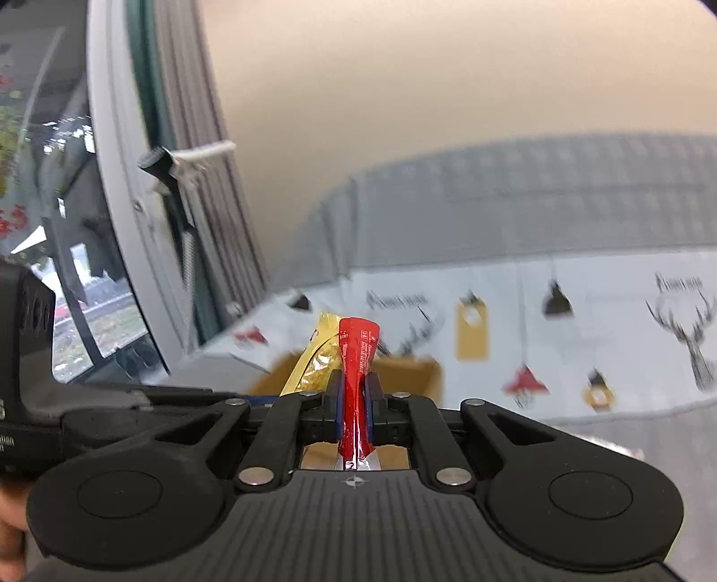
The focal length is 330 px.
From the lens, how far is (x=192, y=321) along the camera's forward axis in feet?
2.919

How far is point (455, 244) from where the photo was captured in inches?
25.70

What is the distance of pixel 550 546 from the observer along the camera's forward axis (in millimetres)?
34

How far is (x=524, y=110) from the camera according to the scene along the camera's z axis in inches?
24.91

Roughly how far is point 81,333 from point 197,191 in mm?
1892

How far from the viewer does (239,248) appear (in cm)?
111.9

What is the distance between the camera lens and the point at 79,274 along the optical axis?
116.2 centimetres

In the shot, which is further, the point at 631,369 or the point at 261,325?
the point at 261,325

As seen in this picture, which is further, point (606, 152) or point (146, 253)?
point (146, 253)

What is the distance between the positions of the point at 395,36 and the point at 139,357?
2.524 m

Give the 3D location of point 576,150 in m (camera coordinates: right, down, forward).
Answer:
(0.450, -0.312, 0.532)

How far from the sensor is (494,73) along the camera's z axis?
2.063 ft

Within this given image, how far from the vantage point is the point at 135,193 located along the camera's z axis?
963 millimetres

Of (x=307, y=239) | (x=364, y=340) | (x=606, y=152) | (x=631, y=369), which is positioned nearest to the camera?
(x=364, y=340)

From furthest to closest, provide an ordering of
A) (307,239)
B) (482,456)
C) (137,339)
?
(137,339) → (307,239) → (482,456)

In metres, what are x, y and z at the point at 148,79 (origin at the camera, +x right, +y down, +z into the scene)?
(-0.699, -0.739, 0.763)

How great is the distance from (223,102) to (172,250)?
0.585m

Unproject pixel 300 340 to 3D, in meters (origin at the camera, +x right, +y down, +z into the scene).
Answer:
(-0.116, 0.078, 0.659)

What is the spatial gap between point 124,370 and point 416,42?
2.591 meters

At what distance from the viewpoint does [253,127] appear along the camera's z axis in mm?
1014

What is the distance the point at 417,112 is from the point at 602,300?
0.629m

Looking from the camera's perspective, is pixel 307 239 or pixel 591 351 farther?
pixel 307 239

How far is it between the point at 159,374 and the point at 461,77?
8.038 feet
